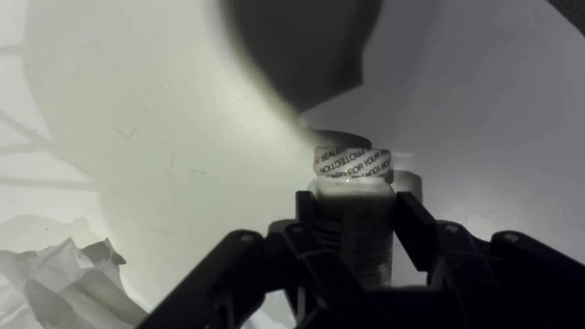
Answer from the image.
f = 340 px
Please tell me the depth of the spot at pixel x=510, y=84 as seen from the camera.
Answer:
0.185 m or so.
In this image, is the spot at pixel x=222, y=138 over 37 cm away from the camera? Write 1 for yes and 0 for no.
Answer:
0
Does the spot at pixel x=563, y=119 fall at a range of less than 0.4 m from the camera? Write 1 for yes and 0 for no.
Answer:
1
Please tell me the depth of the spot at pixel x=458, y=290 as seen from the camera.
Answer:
The camera is 0.086 m from the spot at pixel x=458, y=290.
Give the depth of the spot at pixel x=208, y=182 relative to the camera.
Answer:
Depth: 0.214 m.
